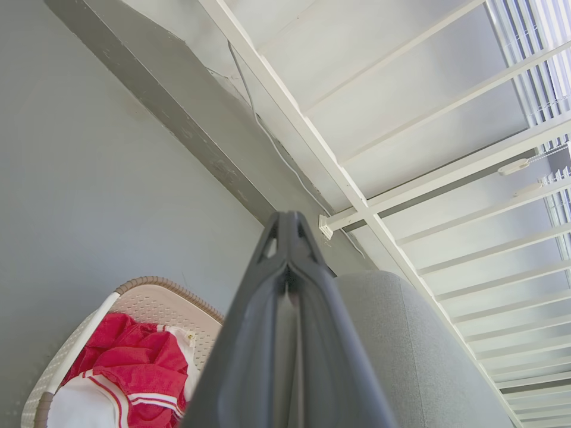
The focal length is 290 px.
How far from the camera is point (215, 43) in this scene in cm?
77.9

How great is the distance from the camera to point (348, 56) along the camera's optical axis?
0.85 meters

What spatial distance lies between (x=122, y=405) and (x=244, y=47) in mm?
707

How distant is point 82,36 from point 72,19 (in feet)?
0.11

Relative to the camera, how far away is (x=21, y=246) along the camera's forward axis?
0.37m

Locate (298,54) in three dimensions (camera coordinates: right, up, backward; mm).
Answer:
(38, 483, -859)

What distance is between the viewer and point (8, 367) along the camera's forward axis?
31.3 cm

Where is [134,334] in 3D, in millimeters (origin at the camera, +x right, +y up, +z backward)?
(-219, -175, -412)

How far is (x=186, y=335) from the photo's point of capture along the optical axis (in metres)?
0.45

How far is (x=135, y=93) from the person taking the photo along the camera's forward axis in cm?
62.3

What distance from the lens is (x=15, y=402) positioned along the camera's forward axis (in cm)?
30.6

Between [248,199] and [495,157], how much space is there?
672 mm

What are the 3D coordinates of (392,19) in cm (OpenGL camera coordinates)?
(29.3, 53.3, -76.9)

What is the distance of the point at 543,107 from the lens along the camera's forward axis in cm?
73.4

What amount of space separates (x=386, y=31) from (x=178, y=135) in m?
0.64

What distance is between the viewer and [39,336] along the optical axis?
34.9 centimetres
